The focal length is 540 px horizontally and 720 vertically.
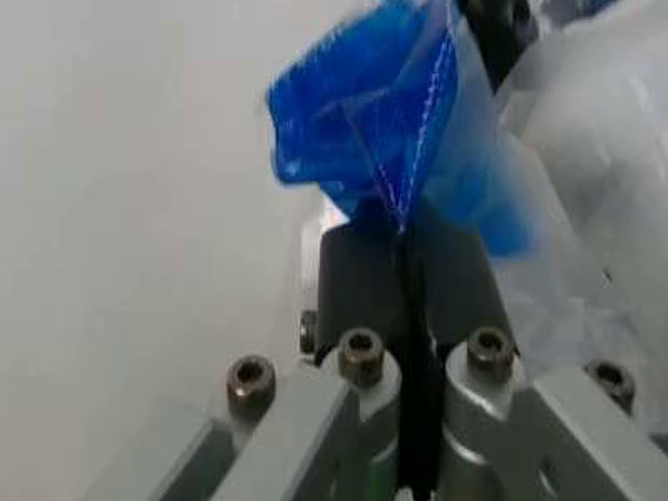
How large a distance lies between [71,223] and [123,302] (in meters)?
0.062

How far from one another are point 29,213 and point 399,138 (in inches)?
15.44

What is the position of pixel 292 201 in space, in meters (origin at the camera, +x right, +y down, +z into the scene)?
(-0.034, -0.030, 0.447)

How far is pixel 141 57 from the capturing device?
1.331 feet

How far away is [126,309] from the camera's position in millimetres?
448

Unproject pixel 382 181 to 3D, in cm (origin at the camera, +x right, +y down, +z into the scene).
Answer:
(1.0, -1.1, 11.6)

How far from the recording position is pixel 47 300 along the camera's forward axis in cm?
43.7

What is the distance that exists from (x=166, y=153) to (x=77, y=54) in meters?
0.083

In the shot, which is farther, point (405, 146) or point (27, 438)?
point (27, 438)

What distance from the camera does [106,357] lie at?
455mm

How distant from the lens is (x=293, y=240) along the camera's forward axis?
456mm

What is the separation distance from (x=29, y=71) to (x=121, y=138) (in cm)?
7.3

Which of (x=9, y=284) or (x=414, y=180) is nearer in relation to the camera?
(x=414, y=180)

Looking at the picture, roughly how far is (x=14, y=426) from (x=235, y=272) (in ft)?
0.675

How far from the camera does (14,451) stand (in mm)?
462

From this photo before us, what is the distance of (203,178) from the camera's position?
1.421ft

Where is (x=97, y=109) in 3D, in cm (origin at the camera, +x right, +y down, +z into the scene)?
(-17.9, -8.0, 41.0)

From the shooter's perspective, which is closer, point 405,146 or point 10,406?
point 405,146

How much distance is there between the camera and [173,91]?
0.415 metres

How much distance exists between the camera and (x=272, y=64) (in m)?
0.421

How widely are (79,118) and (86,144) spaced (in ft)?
0.052
